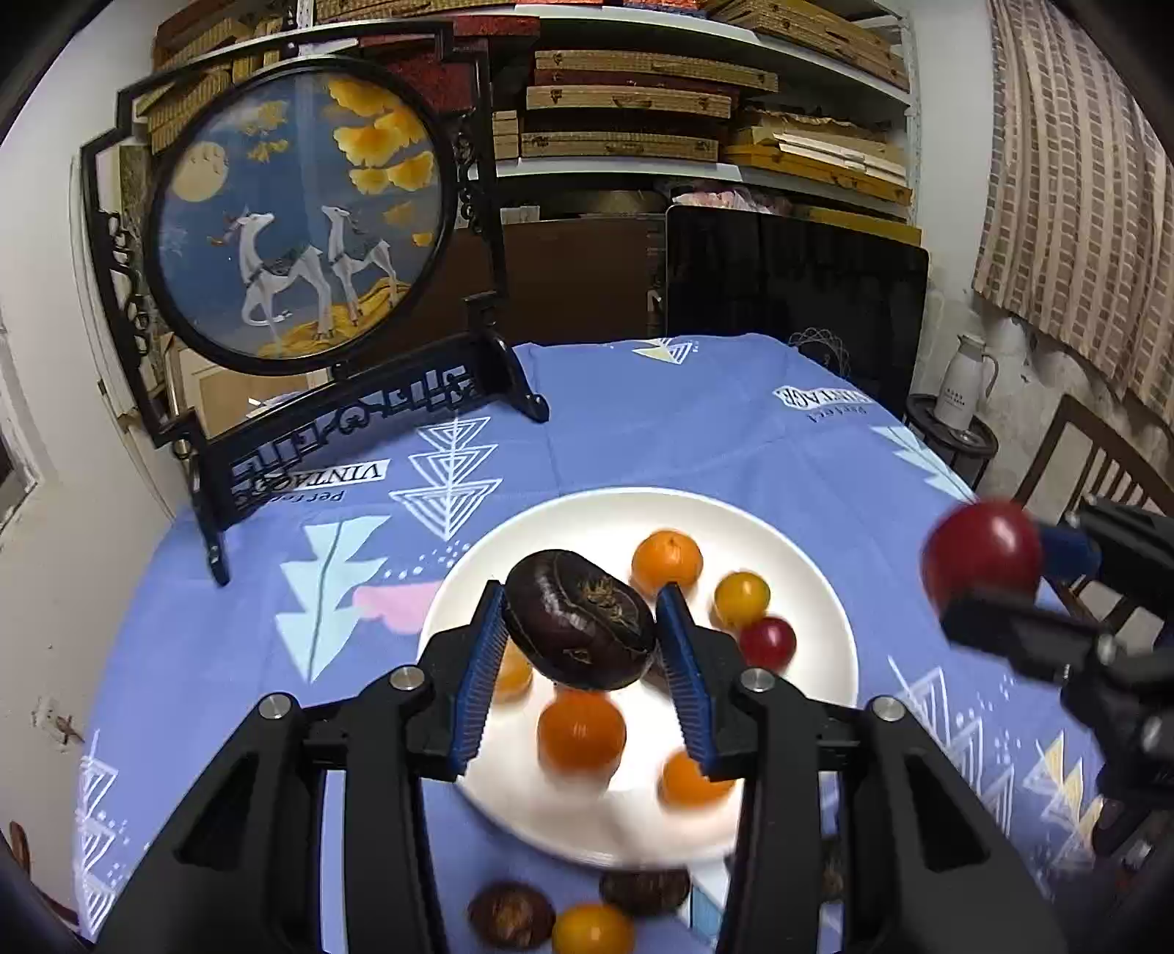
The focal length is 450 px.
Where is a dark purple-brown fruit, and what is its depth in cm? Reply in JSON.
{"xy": [580, 624], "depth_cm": 10.1}
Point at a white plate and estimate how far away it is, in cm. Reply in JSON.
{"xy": [621, 826], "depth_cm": 17.5}
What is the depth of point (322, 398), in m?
0.38
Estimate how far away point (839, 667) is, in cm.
21.9
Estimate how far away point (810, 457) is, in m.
0.42
